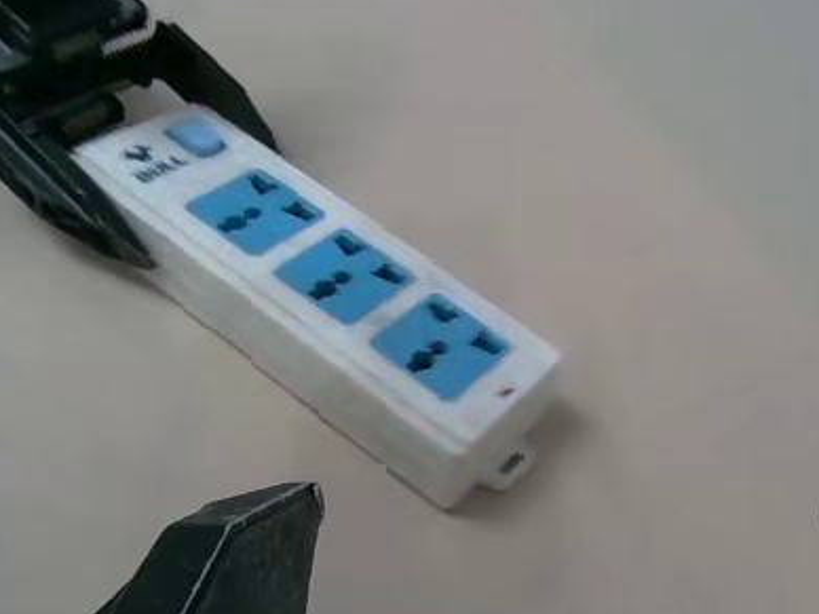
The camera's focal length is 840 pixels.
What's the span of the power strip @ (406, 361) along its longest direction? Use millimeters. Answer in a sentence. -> In real life, the power strip @ (406, 361) is about 189 millimeters long.
